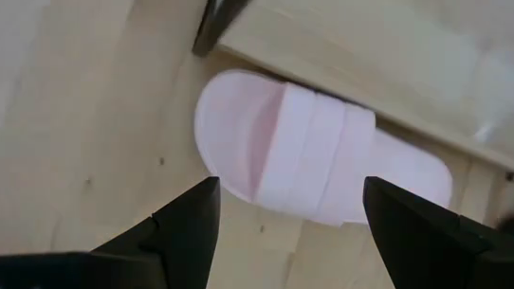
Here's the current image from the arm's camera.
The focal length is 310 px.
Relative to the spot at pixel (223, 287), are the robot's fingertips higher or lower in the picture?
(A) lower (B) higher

(B) higher

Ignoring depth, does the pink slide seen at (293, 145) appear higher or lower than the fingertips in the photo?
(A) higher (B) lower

(A) higher

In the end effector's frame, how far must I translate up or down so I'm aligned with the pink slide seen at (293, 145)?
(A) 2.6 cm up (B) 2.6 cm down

(B) 2.6 cm down

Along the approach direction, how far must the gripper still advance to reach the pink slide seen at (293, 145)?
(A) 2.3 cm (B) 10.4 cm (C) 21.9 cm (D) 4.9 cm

(B) 10.4 cm

